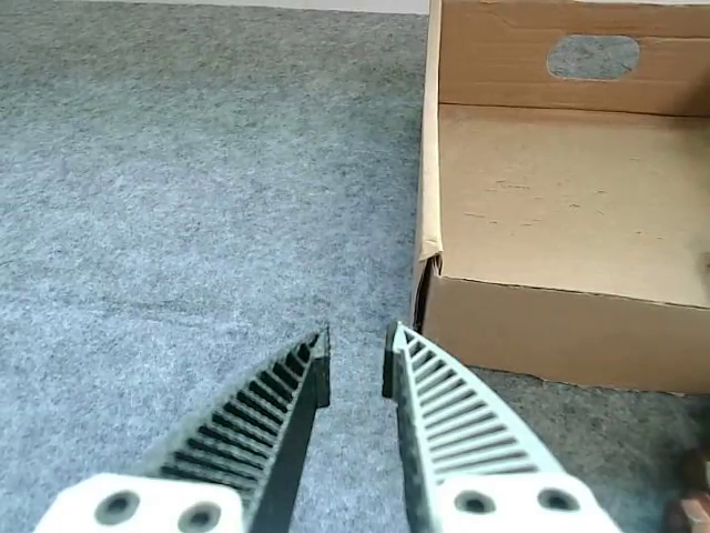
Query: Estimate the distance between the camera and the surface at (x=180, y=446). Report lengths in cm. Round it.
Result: 9 centimetres
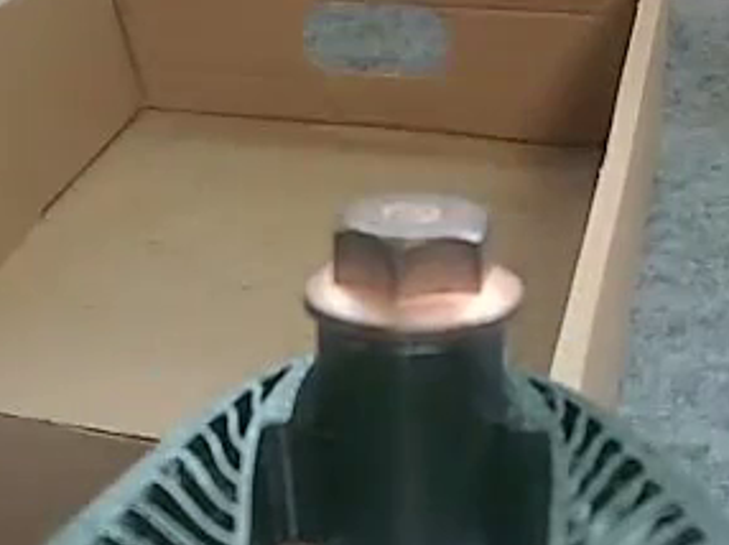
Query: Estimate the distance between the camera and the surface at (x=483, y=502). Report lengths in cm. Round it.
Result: 12 centimetres
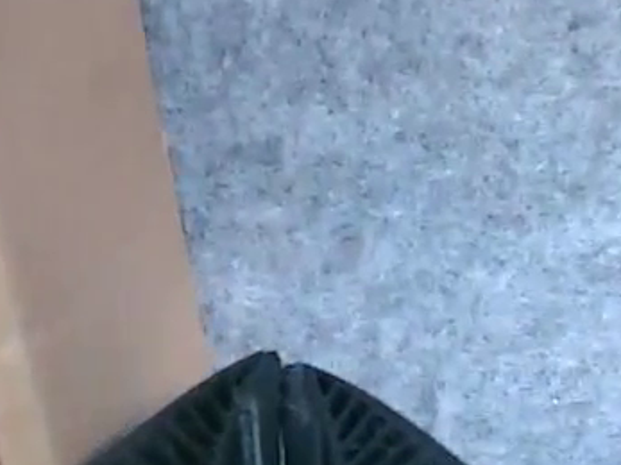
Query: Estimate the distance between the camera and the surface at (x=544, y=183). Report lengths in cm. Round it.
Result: 14 centimetres
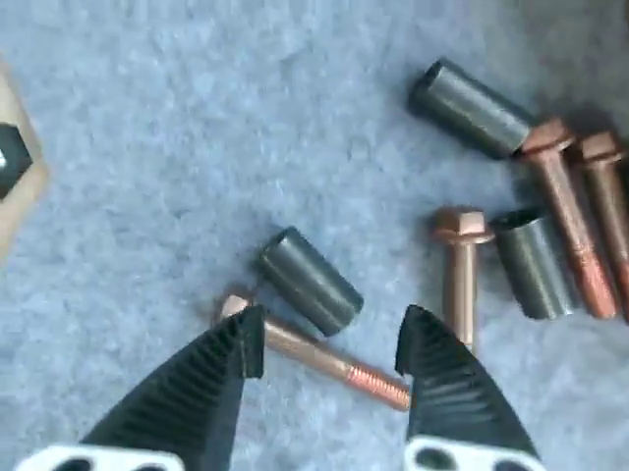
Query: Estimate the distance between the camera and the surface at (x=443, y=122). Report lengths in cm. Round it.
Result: 15 centimetres
